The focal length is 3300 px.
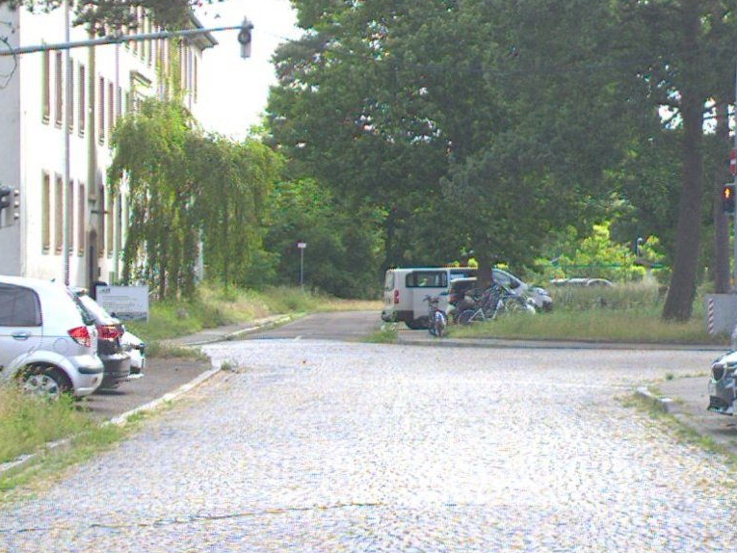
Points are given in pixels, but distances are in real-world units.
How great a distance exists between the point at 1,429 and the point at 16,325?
6.87 m

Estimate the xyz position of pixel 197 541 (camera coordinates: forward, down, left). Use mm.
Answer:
(18645, 1488, 959)

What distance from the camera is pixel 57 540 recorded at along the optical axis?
18713mm

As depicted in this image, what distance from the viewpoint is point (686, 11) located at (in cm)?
7805

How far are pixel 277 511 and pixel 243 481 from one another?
298 cm

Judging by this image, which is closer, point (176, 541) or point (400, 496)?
point (176, 541)

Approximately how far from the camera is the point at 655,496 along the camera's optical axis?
895 inches

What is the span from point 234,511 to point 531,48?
57.9m

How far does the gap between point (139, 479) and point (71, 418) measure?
5629mm

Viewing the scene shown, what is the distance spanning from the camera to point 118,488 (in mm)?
23249

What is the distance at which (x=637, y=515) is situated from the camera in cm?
2064

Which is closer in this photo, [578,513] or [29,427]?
[578,513]

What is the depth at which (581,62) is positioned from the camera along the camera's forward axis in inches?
3076

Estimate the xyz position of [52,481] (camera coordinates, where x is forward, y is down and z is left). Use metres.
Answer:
(24.71, 1.51, 2.36)

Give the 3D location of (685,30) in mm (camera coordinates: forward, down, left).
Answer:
(77772, -5762, -7471)

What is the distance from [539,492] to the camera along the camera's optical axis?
22.9 meters

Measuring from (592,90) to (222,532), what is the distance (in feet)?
195

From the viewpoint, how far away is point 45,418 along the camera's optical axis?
28363 mm

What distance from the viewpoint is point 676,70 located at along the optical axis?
76437mm

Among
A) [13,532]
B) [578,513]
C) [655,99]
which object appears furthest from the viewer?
[655,99]

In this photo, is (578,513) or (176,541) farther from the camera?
(578,513)

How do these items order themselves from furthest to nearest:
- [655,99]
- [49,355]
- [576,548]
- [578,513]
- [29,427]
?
[655,99], [49,355], [29,427], [578,513], [576,548]

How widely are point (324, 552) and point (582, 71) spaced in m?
60.6
